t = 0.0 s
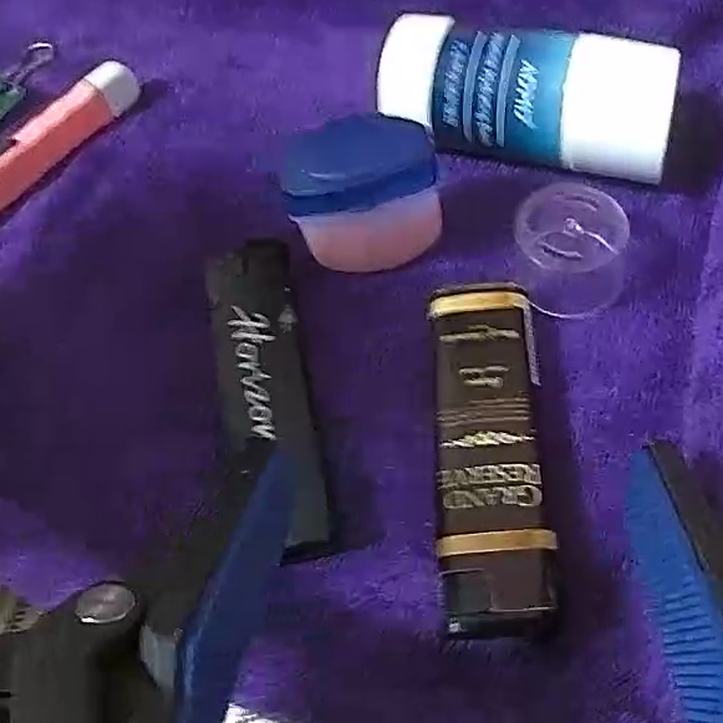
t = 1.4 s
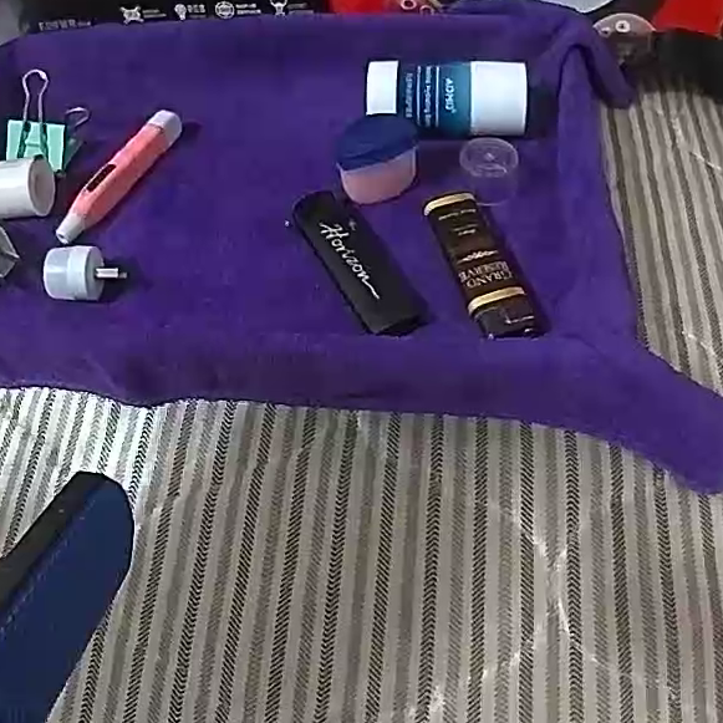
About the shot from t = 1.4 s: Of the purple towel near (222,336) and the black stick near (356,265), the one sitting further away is the black stick.
